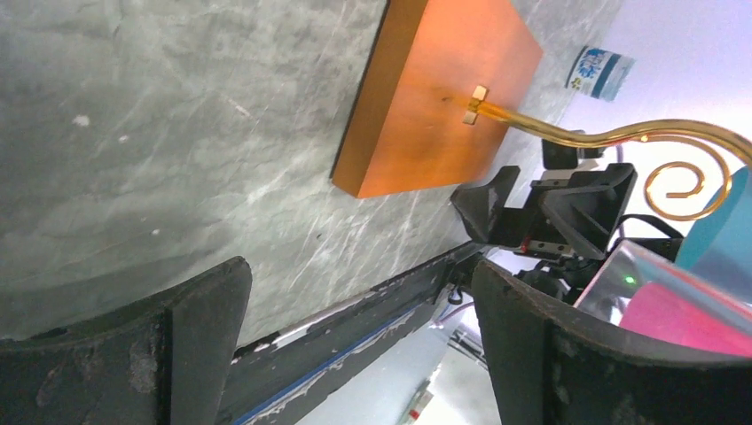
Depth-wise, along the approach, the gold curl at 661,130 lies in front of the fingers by 8.0 cm.
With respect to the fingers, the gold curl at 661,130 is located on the right.
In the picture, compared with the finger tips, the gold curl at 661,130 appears higher.
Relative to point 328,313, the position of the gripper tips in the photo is higher.
